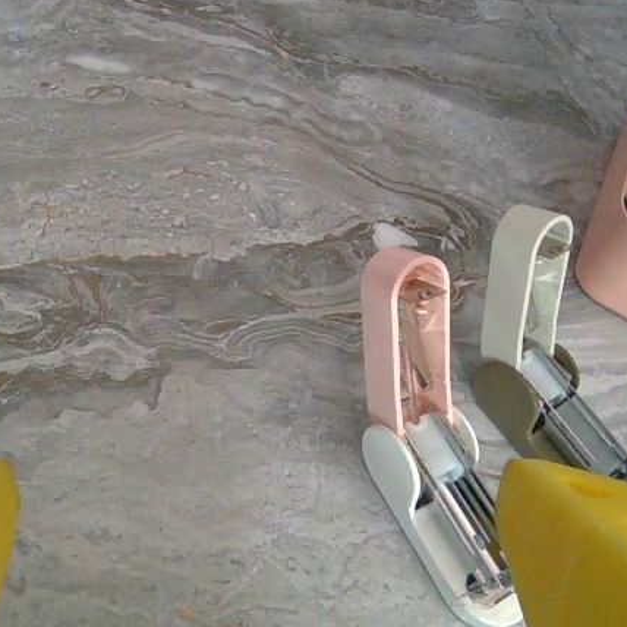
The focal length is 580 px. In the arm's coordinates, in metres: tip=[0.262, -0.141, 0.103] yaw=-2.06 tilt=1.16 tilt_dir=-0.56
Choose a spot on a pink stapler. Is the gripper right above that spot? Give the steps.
Pink stapler: pixel (419, 443)
Where the gripper would land: (202, 606)
Error right in the image: about 0.064 m
Error up in the image: about 0.044 m
Image right, in the arm's axes = (cos(yaw), sin(yaw)) = (cos(-2.06), sin(-2.06)) = (-0.470, -0.883)
Image up, in the arm's axes = (-sin(yaw), cos(yaw)) = (0.883, -0.470)
Move = error right * image right + error up * image up = 0.064 * (-0.470, -0.883) + 0.044 * (0.883, -0.470) = (0.009, -0.077) m
Target = tip + move = (0.262, -0.141) + (0.009, -0.077) = (0.271, -0.218) m
Length of the move = sqrt(0.009^2 + (-0.077)^2) = 0.078 m
Lined up (within 0.02 m)? 0.078 >= 0.02, so no
